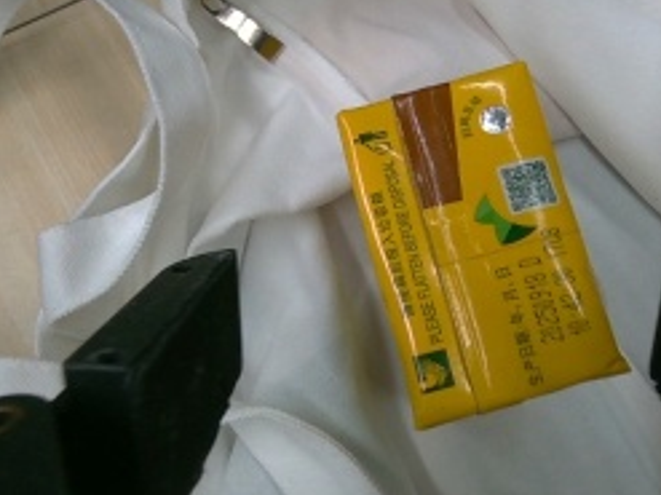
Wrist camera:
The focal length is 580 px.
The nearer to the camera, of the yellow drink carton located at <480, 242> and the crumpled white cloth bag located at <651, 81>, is the yellow drink carton.
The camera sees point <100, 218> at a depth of 0.17 metres.
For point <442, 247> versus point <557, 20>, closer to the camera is point <442, 247>.
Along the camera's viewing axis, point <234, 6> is 0.21 metres out.
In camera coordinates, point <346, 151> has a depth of 0.11 metres.
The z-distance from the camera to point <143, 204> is 0.18 metres.
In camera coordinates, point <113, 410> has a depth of 0.07 metres.
